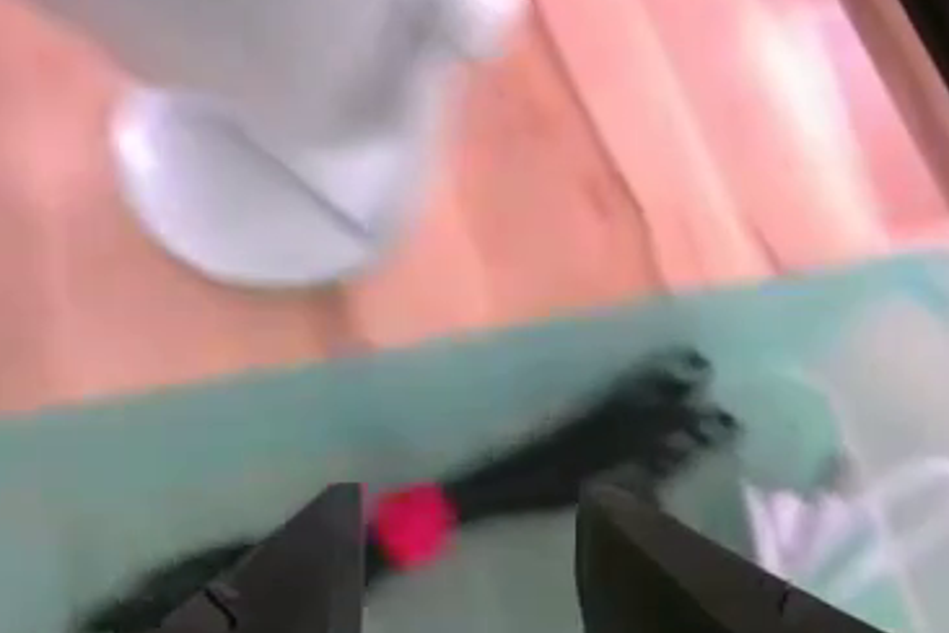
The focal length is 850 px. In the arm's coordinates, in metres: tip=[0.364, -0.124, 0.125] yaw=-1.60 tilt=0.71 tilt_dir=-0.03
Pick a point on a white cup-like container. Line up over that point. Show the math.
White cup-like container: pixel (291, 27)
Spot straight below the gripper: (441, 616)
Gap right in the picture ~ -0.033 m
Gap up in the picture ~ 0.096 m
Picture right, in the arm's axes = (cos(yaw), sin(yaw)) = (cos(-1.60), sin(-1.60)) = (-0.029, -1.000)
Picture up, in the arm's axes = (-sin(yaw), cos(yaw)) = (1.000, -0.029)
Move = gap right * picture right + gap up * picture up = -0.033 * (-0.029, -1.000) + 0.096 * (1.000, -0.029) = (0.097, 0.030) m
New position = tip + move = (0.364, -0.124) + (0.097, 0.030) = (0.461, -0.094) m
Length of the move = sqrt(0.097**2 + 0.030**2) = 0.102 m
Already lined up (within 0.02 m)? 0.102 >= 0.02, so no
